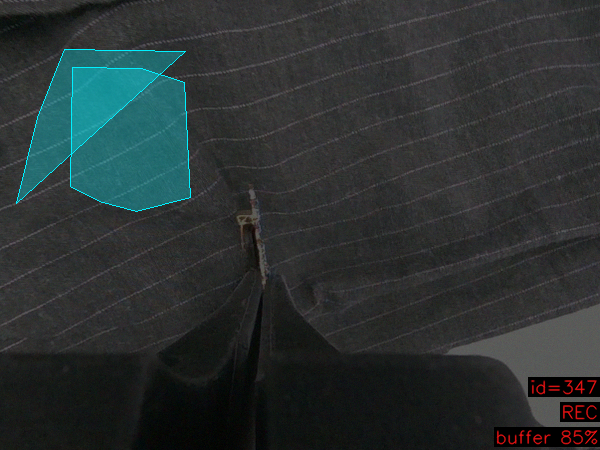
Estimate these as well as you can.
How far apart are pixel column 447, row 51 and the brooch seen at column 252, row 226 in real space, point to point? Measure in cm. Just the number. 10.1
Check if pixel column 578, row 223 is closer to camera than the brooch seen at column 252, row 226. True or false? False.
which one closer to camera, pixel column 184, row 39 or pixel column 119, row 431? pixel column 119, row 431
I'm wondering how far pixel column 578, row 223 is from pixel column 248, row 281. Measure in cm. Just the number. 13.9
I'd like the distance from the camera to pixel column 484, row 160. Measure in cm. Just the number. 17.0
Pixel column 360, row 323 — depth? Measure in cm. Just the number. 17.9
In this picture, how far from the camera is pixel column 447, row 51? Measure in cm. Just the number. 16.8
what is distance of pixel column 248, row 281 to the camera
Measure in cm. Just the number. 13.0
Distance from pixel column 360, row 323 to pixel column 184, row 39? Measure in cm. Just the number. 12.6
